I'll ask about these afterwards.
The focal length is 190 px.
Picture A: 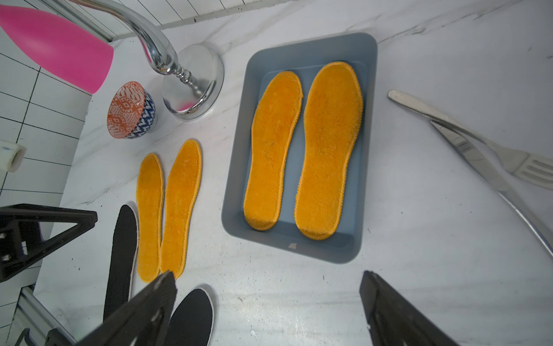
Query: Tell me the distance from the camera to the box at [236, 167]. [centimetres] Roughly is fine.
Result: 31 centimetres
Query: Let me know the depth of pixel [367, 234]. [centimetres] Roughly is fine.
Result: 24 centimetres
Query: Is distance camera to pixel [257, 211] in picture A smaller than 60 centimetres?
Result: Yes
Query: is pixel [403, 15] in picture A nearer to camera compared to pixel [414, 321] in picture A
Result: No
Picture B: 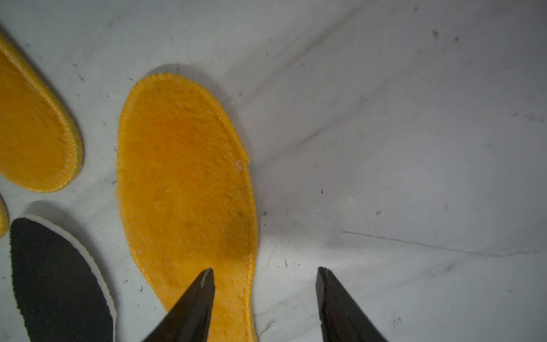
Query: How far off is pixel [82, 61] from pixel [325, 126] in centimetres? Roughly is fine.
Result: 13 centimetres
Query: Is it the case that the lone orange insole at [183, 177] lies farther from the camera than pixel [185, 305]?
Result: Yes
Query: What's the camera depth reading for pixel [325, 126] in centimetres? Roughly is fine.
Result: 9 centimetres
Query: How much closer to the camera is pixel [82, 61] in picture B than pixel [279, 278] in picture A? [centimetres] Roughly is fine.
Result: 18 centimetres
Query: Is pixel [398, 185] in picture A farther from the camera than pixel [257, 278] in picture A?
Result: No
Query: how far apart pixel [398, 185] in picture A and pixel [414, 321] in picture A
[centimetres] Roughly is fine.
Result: 21 centimetres
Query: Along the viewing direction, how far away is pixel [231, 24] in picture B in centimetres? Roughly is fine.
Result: 9 centimetres
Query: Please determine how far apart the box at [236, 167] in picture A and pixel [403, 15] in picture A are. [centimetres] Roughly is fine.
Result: 31 centimetres
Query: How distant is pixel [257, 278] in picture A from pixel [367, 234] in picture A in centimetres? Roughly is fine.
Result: 17 centimetres
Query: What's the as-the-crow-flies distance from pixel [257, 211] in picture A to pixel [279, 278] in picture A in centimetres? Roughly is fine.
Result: 9 centimetres
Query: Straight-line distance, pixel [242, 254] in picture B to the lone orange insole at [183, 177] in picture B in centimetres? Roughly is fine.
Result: 5 centimetres
